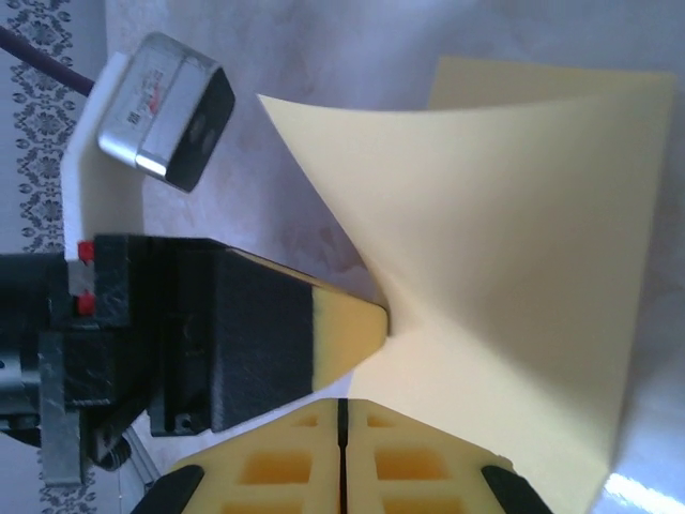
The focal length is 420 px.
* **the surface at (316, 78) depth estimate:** 19 centimetres
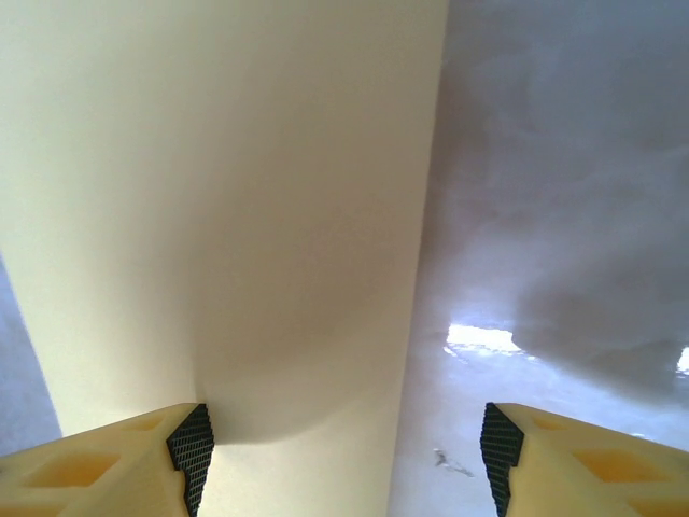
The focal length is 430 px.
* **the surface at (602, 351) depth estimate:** 10 centimetres
